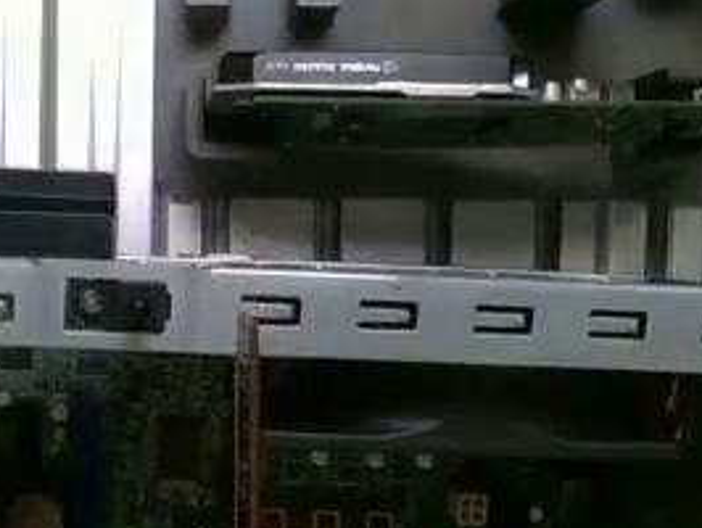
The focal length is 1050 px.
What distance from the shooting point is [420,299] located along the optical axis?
202 millimetres

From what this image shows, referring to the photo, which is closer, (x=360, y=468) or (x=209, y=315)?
(x=209, y=315)

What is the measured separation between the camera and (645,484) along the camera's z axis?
0.335 m

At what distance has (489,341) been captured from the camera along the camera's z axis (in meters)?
0.205

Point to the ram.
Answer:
[246,465]

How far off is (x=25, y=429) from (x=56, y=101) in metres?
0.112

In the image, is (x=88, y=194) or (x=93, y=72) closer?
(x=88, y=194)

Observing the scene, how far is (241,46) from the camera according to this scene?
35.5cm

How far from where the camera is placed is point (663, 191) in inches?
15.50

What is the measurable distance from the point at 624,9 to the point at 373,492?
186 millimetres

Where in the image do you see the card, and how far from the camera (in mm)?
(486, 101), 297 mm

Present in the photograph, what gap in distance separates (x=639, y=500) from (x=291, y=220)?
0.144 metres

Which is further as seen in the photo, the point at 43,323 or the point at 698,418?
the point at 698,418

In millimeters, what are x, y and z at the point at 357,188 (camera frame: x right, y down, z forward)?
(1, -26, 372)

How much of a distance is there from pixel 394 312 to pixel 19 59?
0.677 ft

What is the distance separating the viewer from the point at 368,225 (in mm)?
373

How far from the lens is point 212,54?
1.160 ft

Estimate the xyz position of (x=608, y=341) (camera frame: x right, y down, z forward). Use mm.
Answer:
(48, 15, 209)

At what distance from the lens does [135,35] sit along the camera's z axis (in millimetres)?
356
